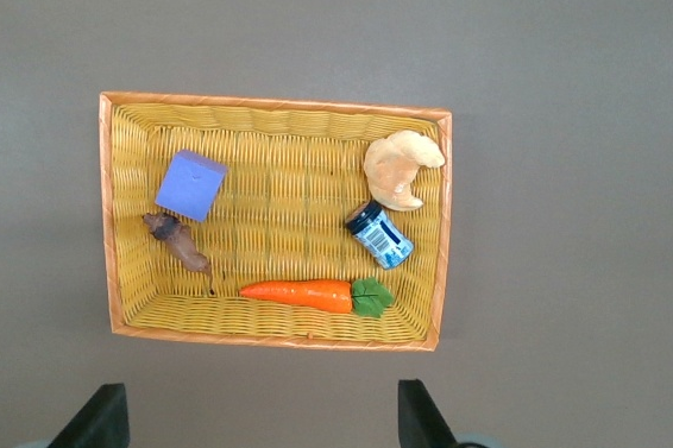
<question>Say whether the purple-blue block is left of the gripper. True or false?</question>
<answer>true</answer>
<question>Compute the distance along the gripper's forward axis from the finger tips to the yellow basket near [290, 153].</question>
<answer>about 0.413 metres</answer>
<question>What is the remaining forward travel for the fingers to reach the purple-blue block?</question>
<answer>about 0.358 metres</answer>
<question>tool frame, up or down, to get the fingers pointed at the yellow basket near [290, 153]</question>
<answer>up</answer>
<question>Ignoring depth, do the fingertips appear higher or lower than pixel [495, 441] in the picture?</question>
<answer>higher</answer>
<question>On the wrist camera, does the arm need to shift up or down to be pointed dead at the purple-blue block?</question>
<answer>up</answer>
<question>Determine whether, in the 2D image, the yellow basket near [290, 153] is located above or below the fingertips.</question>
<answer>above</answer>
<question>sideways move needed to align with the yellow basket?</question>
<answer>0.009 metres right</answer>
